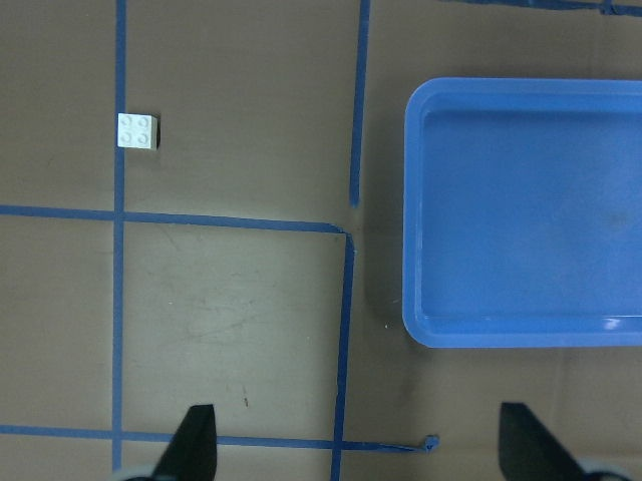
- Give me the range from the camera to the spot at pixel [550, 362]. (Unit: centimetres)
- Somewhere near 51.2 cm.
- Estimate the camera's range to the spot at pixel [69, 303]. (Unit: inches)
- 19.3 in from the camera.
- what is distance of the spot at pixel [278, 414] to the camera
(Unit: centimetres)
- The spot at pixel [278, 414] sits about 51.1 cm away.
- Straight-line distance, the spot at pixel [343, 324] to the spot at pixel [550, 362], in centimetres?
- I get 23.3 cm.
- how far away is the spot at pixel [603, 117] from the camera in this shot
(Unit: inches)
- Its depth is about 18.9 in.
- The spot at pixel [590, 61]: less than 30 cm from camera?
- no
